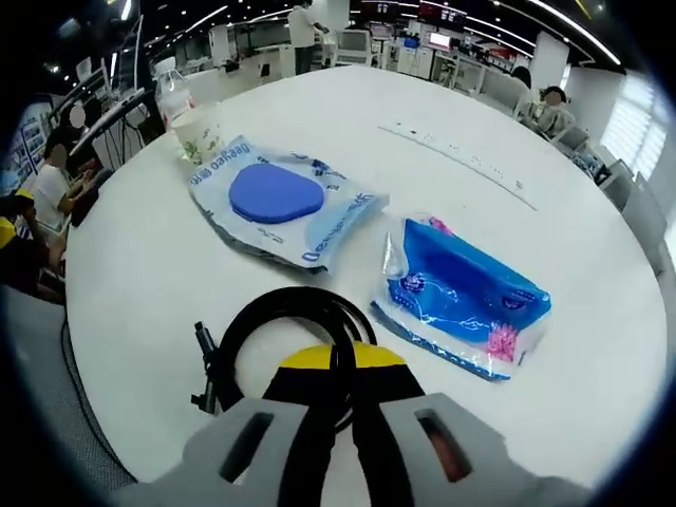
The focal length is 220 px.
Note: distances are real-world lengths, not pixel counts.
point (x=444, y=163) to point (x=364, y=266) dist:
21.1cm
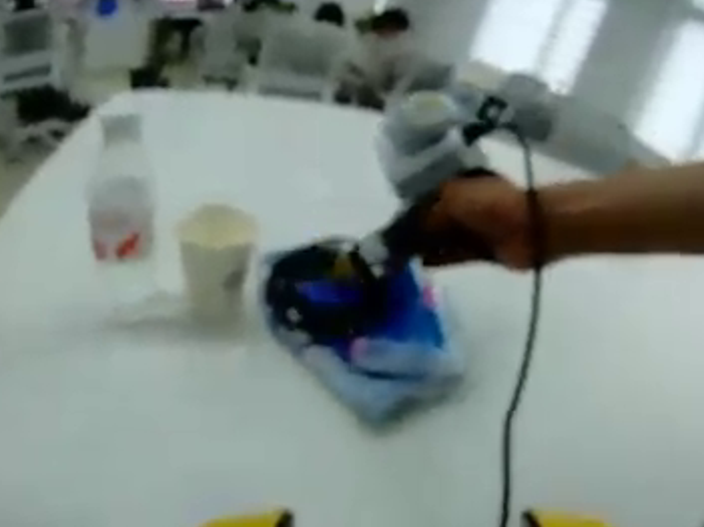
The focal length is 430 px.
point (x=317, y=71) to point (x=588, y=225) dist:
235.3cm
